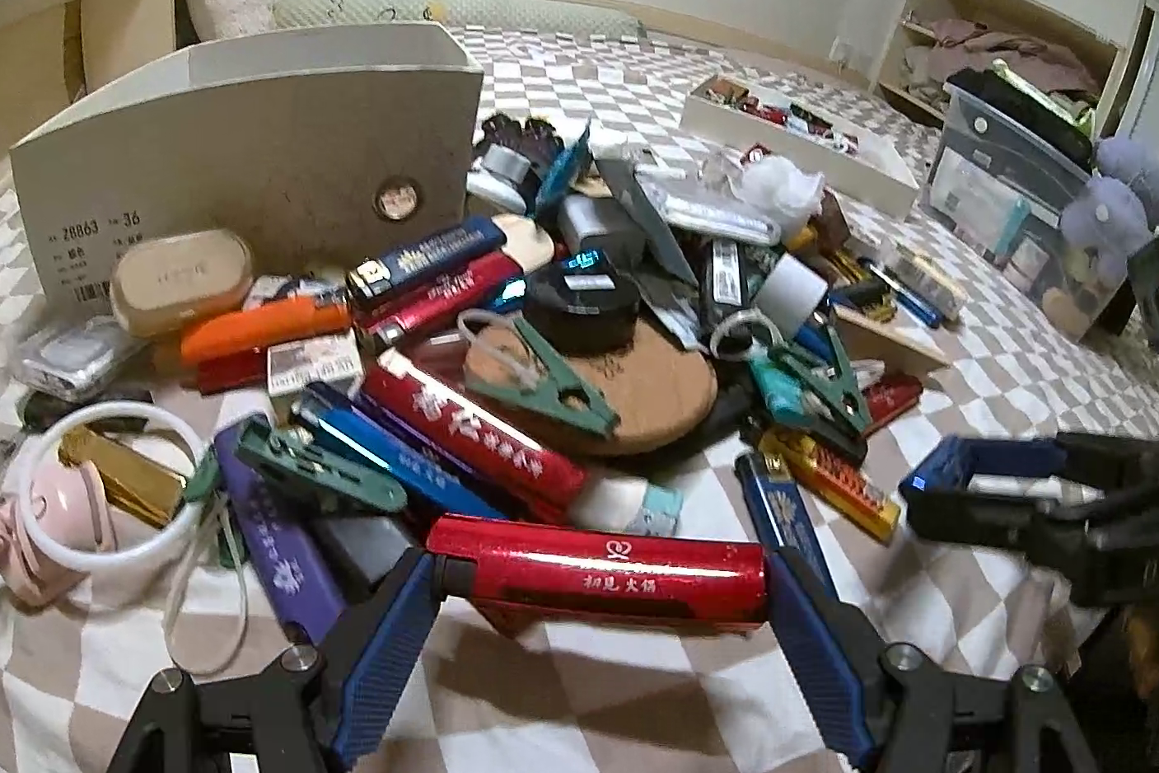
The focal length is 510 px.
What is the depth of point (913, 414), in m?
0.252
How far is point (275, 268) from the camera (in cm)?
21.0
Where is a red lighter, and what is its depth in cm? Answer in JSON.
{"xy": [601, 572], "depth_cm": 11.0}
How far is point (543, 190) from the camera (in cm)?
26.1
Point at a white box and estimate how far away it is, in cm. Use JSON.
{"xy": [270, 128], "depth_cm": 16.1}
